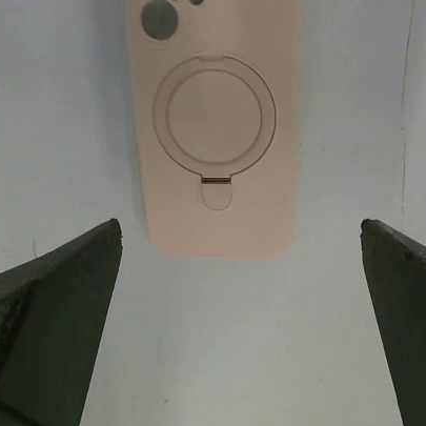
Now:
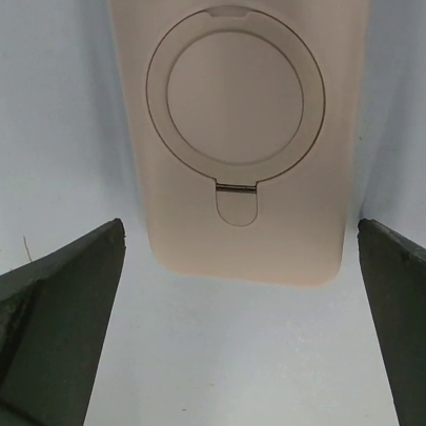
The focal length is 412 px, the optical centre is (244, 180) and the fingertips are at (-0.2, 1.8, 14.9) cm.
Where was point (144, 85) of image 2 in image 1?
[152, 107]
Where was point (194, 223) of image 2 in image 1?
[183, 210]
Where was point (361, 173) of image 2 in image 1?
[303, 167]
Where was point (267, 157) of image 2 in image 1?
[238, 156]
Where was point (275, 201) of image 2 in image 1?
[244, 189]
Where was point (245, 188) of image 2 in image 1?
[222, 180]
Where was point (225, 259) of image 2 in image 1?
[207, 239]
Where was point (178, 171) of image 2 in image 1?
[173, 170]
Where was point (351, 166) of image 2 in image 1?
[296, 160]
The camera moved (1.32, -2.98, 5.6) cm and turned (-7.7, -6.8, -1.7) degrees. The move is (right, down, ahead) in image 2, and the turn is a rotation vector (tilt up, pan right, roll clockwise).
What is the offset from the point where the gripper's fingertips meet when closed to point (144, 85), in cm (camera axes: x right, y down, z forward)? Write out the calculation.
Same point in image 1: (152, 107)
Lens distortion: small
Corrected for the turn = (152, 107) rotated by (7.7, 6.8, 1.7) degrees = (203, 48)
Parallax in x = 203 − 144 = 59 px
Pixels from centre = 203 − 244 = -41 px
Depth = (focal length × move right − pixels from centre × move ahead) / parallax = (412 × 1.32 − (-41) × 5.6) / 59 = (543.84 − (-229.6)) / 59 = 773.44 / 59 = 13.1 cm
Right of the camera = (x − centre x) × depth / focal length = (144 − 244) × 13.1 / 412 = -3.2 cm
Down from the camera = (y − centre y) × depth / focal length = (85 − 180) × 13.1 / 412 = -3.0 cm
Offset = (right, down, depth) − fingertips = (-3.2, -3.0, 13.1) − (-0.2, 1.8, 14.9) = (-3.0, -4.8, -1.8) cm
If I closed now, would that point be between the fingertips? no
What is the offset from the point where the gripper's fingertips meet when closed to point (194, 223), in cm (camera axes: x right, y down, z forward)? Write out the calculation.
Same point in image 1: (183, 210)
Lens distortion: small
Corrected for the turn = (183, 210) rotated by (7.7, 6.8, 1.7) degrees = (232, 153)
Parallax in y = 153 − 223 = -70 px
Pixels from centre = 153 − 180 = -27 px
Depth = (focal length × move down − pixels from centre × move ahead) / parallax = (412 × (-2.98) − (-27) × 5.6) / (-70) = (-1227.76 − (-151.2)) / (-70) = -1076.56 / (-70) = 15.4 cm
Right of the camera = (x − centre x) × depth / focal length = (194 − 244) × 15.4 / 412 = -1.9 cm
Down from the camera = (y − centre y) × depth / focal length = (223 − 180) × 15.4 / 412 = 1.6 cm
Offset = (right, down, depth) − fingertips = (-1.9, 1.6, 15.4) − (-0.2, 1.8, 14.9) = (-1.7, -0.2, 0.5) cm
If I closed now, would that point be between the fingertips? yes
